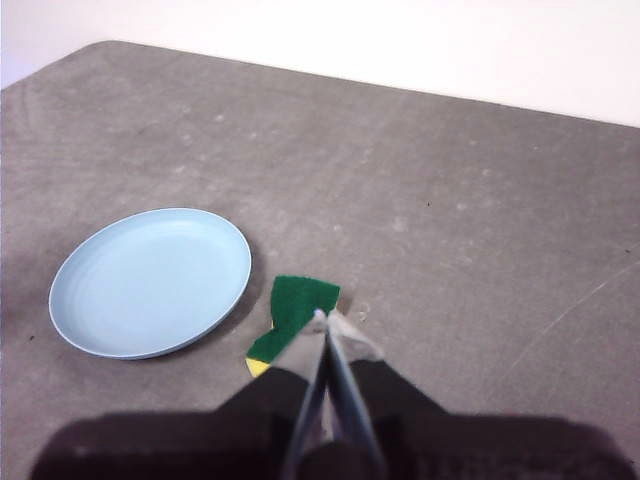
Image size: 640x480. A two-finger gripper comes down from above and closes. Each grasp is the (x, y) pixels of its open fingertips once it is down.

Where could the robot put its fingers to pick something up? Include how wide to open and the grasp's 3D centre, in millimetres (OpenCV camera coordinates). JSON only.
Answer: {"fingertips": [[105, 385], [137, 306]], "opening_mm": 86, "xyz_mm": [-194, 99, 429]}

